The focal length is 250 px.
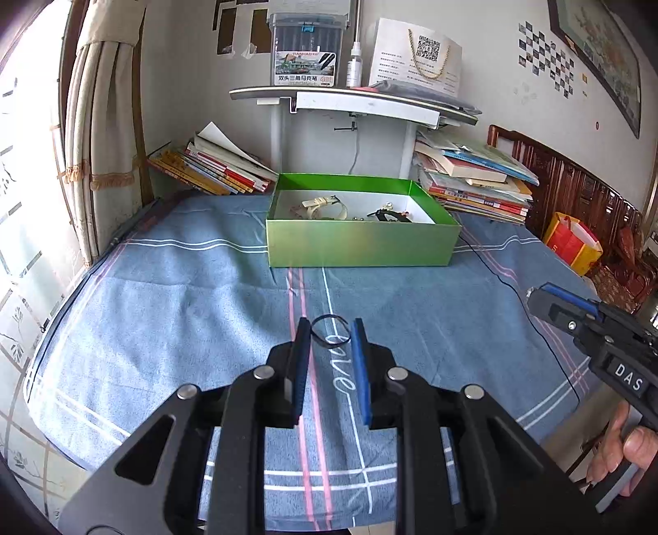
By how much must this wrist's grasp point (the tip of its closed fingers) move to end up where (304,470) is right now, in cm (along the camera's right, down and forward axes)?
(-1.8, 12.5, 1.3)

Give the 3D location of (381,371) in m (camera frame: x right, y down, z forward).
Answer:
(0.019, 0.039, 0.081)

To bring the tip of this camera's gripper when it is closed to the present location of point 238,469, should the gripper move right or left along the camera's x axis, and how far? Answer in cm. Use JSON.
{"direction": "left", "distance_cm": 1.9}

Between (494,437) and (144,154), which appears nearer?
(494,437)

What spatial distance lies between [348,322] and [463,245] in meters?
0.297

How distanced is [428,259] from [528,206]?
1.402 feet

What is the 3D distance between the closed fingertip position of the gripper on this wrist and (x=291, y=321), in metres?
0.147

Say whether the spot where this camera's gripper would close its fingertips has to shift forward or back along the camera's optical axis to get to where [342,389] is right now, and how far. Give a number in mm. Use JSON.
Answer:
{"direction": "forward", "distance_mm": 77}

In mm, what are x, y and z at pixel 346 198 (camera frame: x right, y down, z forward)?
(36, -126, 491)

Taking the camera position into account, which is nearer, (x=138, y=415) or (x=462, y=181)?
(x=138, y=415)

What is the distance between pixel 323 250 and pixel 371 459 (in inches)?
9.94

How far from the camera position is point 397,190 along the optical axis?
1.649 feet

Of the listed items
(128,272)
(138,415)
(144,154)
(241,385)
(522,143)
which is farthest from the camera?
(522,143)

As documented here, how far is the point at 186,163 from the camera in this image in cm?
47.5

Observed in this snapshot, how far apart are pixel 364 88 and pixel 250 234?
1.174 feet

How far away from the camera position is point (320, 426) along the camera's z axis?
0.175 metres

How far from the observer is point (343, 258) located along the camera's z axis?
1.130 ft

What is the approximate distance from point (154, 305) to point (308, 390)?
219 millimetres

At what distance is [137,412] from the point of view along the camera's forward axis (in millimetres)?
151

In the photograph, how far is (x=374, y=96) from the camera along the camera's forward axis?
342 millimetres

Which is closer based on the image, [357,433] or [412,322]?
[357,433]

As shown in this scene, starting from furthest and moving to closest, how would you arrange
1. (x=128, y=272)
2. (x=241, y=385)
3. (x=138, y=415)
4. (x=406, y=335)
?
(x=128, y=272) > (x=406, y=335) > (x=138, y=415) > (x=241, y=385)

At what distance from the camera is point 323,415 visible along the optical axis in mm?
184

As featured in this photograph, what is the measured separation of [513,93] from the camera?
55.4cm

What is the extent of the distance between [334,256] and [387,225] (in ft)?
0.269

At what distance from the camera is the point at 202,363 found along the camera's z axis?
0.696ft

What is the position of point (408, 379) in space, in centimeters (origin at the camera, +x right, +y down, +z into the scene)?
(2.6, 3.8, 7.1)
